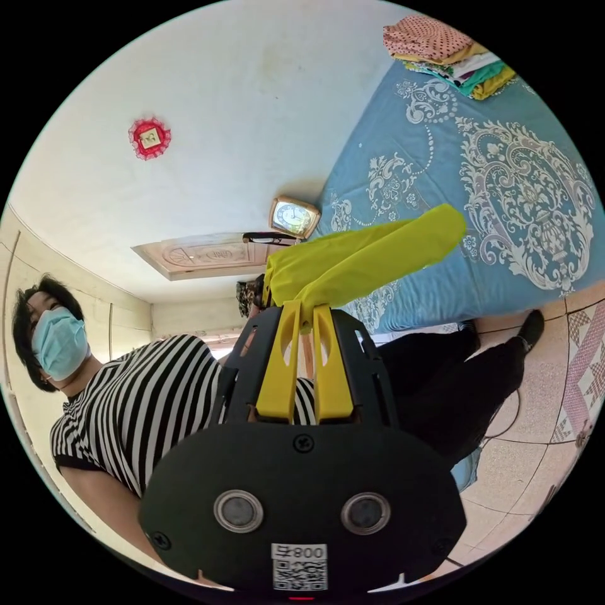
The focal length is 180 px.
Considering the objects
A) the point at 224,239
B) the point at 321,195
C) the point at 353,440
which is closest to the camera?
the point at 353,440

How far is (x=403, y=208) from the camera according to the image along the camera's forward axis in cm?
52.8

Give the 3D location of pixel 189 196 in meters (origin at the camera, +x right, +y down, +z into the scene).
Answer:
(-0.801, -0.765, 0.925)

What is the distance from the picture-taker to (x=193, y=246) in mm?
1637

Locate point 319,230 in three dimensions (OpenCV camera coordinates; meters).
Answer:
(0.109, -0.578, 1.272)

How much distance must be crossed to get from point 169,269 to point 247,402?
9.095 ft

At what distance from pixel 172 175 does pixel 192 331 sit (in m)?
3.094

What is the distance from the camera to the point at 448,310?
416 millimetres

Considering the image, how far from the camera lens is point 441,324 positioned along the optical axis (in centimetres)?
46.1

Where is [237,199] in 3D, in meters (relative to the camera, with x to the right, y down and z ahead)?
(-0.490, -0.784, 1.097)

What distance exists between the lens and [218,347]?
10.157ft

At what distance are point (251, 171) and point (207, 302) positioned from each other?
9.496 feet

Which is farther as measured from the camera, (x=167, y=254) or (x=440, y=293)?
(x=167, y=254)

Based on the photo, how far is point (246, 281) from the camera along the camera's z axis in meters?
2.764

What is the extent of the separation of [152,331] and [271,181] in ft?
12.270

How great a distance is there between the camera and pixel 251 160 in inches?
31.31

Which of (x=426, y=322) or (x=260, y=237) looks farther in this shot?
(x=260, y=237)

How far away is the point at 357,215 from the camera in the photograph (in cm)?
80.8

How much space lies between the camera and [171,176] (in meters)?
0.710

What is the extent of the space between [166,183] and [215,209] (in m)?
0.435

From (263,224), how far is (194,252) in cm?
95.9

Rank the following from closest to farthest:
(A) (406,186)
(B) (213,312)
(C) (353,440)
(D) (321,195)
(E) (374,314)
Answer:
(C) (353,440) < (A) (406,186) < (E) (374,314) < (D) (321,195) < (B) (213,312)

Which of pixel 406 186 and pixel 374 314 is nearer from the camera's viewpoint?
pixel 406 186
